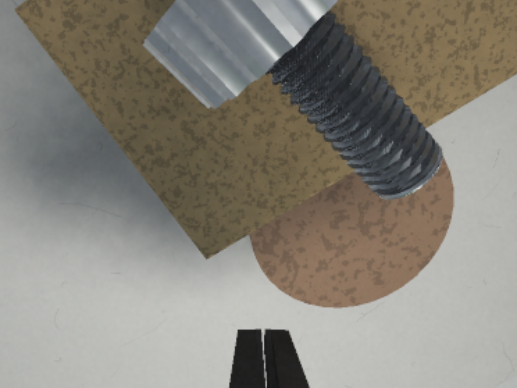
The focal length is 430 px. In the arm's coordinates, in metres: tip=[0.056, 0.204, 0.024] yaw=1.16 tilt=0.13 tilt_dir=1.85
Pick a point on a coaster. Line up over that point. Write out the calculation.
Coaster: pixel (355, 241)
Going straight down, the gripper lands at: (242, 252)
Offset right in the picture ≈ 0.047 m
Offset up in the picture ≈ 0.006 m
Picture right, in the arm's axes = (cos(yaw), sin(yaw)) = (cos(1.16), sin(1.16)) = (0.399, 0.917)
Picture up, in the arm's axes = (-sin(yaw), cos(yaw)) = (-0.917, 0.399)
Move = offset right * picture right + offset up * picture up = 0.047 * (0.399, 0.917) + 0.006 * (-0.917, 0.399) = (0.013, 0.045) m
Goal = tip + move = (0.056, 0.204) + (0.013, 0.045) = (0.069, 0.249) m
Distance to move = sqrt(0.013^2 + 0.045^2) = 0.047 m
Lined up to begin with (within 0.02 m)? 0.047 >= 0.02, so no
